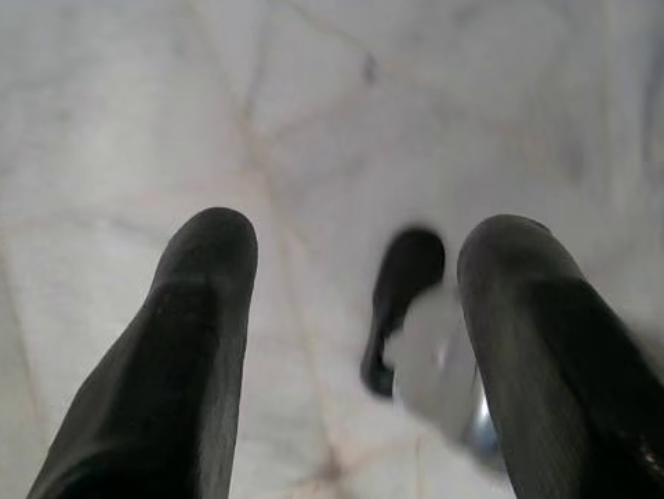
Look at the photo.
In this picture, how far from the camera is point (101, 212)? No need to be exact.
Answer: 64 cm
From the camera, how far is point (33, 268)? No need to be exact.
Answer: 64 cm
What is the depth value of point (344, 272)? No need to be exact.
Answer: 64 cm
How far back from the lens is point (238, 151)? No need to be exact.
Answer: 63 cm
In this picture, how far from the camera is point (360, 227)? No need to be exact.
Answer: 64 cm
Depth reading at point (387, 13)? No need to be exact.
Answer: 63 cm
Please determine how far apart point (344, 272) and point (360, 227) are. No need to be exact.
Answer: 5 cm
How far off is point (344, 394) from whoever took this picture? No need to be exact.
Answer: 65 cm
